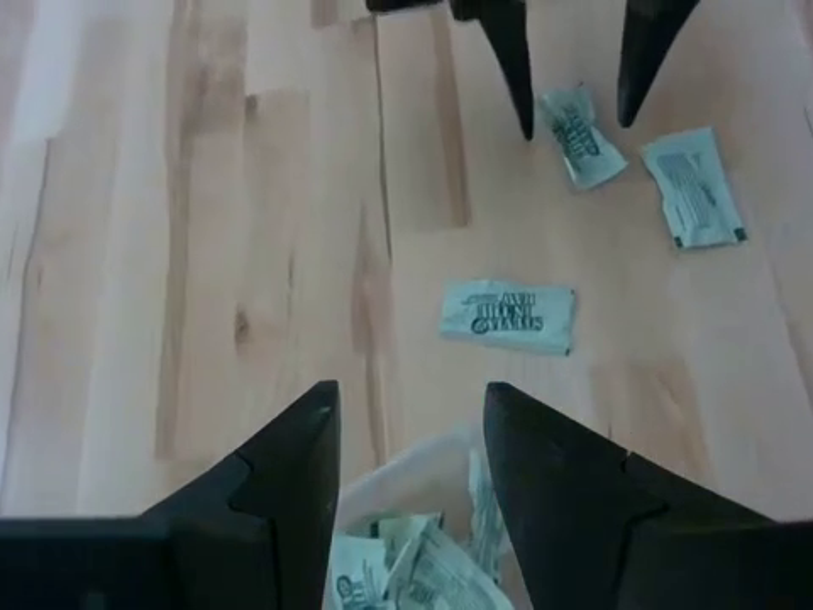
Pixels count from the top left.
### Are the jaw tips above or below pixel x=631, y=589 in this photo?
In the photo, the jaw tips are above pixel x=631, y=589.

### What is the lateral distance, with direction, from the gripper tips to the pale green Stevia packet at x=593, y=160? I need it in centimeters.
10.6 centimeters right.

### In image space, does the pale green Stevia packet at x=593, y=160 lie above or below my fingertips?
In the camera image, the pale green Stevia packet at x=593, y=160 is above the fingertips.

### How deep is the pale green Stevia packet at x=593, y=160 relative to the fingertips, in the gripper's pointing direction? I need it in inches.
Around 7.6 inches forward.

